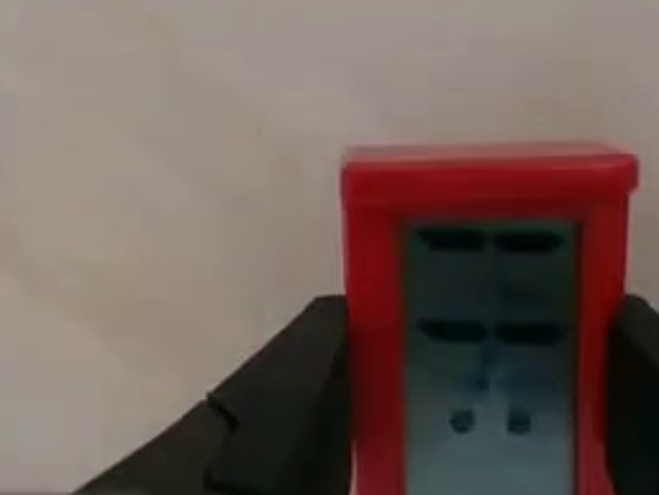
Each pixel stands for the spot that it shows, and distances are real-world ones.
The segment joining the point at (108, 155) and the point at (98, 291) has a length of 2.5 cm.
As the crow flies, the point at (155, 288) to the point at (88, 165) is 2.6 cm.
The point at (450, 88) is at a depth of 14.3 cm.
The straight-line distance between the point at (450, 88) and the point at (506, 98) is 1.0 cm.
From the lens, the point at (108, 155) is about 15.8 cm away.
The point at (293, 70) has a depth from the camera of 14.9 cm.
The estimated depth of the point at (155, 288) from the camera is 15.8 cm.
